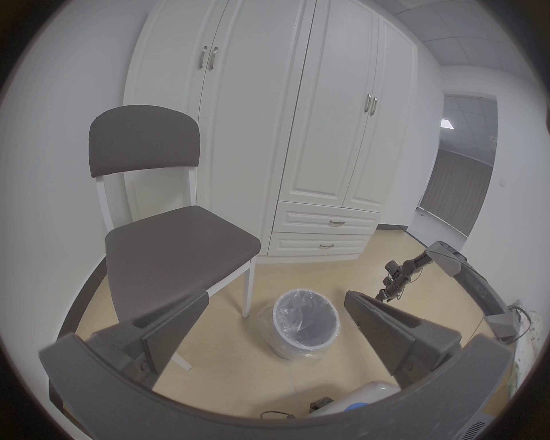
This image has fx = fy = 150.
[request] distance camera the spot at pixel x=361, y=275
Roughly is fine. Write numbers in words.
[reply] Thirty-nine inches
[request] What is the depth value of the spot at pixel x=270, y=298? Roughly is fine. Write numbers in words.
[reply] Twenty-nine inches
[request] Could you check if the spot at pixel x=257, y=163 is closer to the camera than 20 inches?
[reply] No
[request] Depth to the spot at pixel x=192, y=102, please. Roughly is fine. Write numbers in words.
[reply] Eighteen inches
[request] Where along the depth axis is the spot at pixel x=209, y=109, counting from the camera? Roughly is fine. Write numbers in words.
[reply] Nineteen inches
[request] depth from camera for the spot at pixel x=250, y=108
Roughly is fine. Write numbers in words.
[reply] Twenty-one inches
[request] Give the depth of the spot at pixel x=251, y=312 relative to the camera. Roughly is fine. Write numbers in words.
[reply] Twenty-five inches
